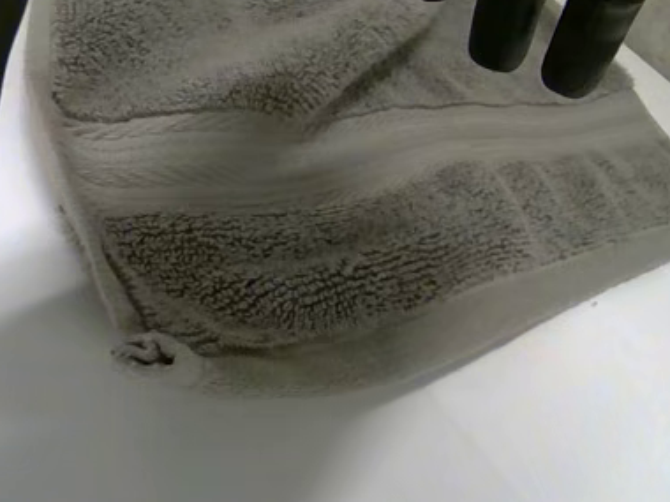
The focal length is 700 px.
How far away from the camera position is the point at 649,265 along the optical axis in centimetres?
31.5

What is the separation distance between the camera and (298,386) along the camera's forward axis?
0.165m

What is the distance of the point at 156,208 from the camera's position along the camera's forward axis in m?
0.176

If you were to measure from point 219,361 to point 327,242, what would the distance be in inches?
2.63

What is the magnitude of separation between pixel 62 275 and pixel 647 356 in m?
0.211

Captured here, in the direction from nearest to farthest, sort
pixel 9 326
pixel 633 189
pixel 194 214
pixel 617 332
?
1. pixel 9 326
2. pixel 194 214
3. pixel 617 332
4. pixel 633 189

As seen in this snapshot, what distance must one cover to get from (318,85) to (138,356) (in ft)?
0.465

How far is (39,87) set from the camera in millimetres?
180

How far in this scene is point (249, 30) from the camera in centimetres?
25.1

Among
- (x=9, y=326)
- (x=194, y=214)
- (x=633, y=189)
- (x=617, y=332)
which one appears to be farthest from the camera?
(x=633, y=189)

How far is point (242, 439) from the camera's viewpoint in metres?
0.152

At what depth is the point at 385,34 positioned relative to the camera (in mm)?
287

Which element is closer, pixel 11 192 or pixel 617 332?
pixel 11 192

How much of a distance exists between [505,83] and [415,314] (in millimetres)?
192

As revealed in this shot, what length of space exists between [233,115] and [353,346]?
8.0 centimetres

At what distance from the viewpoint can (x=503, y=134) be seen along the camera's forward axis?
12.39 inches

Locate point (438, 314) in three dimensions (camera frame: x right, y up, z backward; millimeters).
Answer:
(31, -19, -212)

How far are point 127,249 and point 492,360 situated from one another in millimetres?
116

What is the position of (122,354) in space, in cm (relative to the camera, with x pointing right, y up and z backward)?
(-3.8, -1.9, -12.4)

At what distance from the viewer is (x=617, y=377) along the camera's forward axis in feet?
0.800

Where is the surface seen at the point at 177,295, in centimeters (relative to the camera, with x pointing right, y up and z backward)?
(-3.7, -1.0, -15.9)

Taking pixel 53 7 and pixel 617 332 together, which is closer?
pixel 53 7

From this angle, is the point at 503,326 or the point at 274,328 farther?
the point at 503,326
